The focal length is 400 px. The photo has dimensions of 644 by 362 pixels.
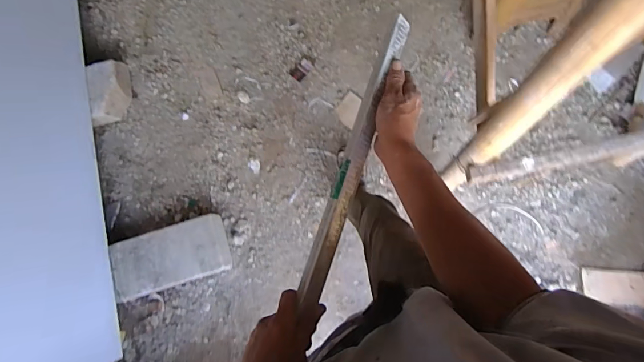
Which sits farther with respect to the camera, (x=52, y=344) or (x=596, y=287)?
(x=596, y=287)

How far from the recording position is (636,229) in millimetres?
1404

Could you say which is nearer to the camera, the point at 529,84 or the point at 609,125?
the point at 529,84

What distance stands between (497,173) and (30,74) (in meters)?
1.531

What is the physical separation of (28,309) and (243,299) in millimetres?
612

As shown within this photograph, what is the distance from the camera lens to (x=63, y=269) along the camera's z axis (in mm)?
1291

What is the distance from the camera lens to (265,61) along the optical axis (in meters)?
1.575

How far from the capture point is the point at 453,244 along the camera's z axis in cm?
45.0

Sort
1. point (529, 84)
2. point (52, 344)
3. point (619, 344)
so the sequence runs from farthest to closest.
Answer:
point (52, 344)
point (529, 84)
point (619, 344)

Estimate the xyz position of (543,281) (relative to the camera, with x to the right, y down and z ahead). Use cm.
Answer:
(81.4, 36.7, 141.8)

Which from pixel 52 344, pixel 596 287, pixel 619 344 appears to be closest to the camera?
pixel 619 344

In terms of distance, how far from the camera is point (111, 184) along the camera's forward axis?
1558mm

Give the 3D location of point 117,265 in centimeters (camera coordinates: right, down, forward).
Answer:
(-68.8, 28.5, 142.4)

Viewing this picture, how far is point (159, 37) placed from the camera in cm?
163.7

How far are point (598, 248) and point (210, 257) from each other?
1.397 m

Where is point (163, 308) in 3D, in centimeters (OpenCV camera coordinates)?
(-54.3, 44.0, 144.8)

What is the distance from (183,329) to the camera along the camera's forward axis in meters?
1.454

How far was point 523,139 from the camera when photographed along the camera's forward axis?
4.888ft

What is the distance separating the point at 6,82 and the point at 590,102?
207.2 cm

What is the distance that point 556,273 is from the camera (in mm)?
1416

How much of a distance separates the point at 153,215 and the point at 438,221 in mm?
1314

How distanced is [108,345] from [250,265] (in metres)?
0.488
